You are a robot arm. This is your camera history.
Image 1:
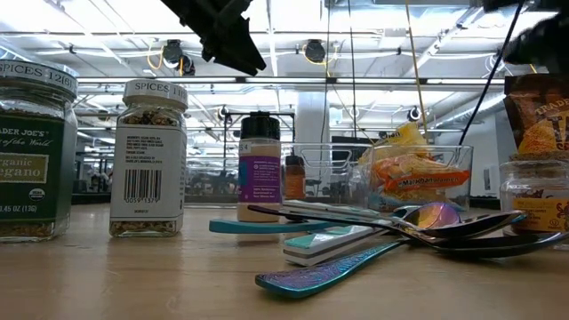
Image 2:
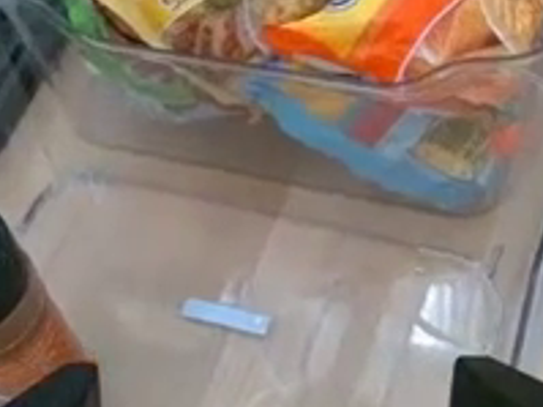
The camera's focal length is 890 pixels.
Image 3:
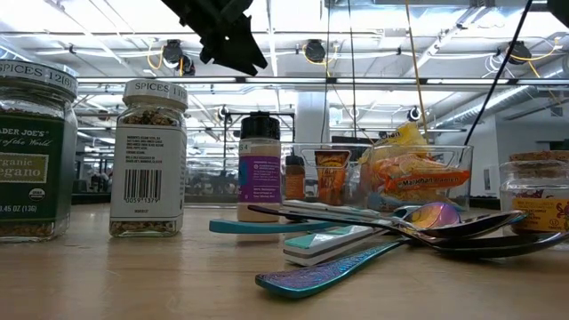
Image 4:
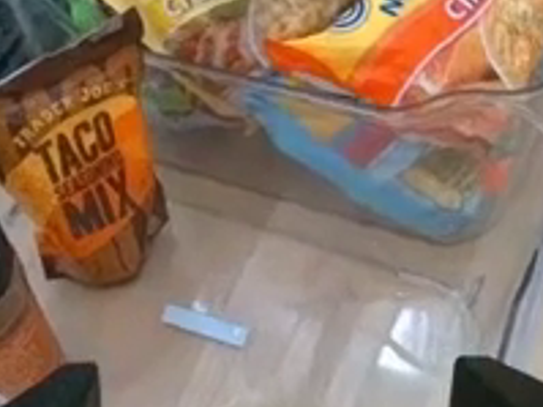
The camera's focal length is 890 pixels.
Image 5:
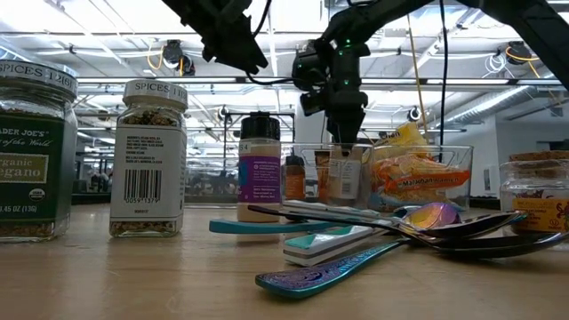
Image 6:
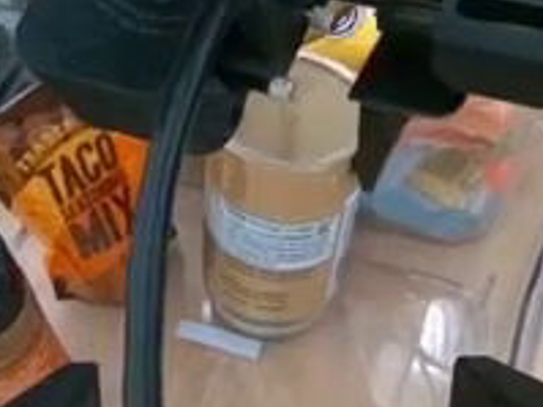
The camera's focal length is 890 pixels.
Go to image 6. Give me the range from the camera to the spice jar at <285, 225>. 12.1 in.
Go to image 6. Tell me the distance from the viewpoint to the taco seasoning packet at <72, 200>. 13.8 in.
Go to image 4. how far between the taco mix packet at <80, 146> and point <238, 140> 3.7 in.
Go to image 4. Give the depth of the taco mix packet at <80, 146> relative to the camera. 13.5 in.
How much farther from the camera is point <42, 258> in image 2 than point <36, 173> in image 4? 2.9 in.
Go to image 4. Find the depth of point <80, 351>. 15.0 in.
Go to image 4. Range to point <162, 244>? 16.3 in.
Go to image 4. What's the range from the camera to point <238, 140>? 16.3 in.
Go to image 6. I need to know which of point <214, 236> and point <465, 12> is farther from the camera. Point <214, 236>.
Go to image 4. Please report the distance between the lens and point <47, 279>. 15.8 in.
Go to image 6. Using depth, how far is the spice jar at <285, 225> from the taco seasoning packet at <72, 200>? 3.8 in.
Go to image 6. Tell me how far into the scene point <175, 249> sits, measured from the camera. 16.4 in.
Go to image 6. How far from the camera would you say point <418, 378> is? 14.5 in.
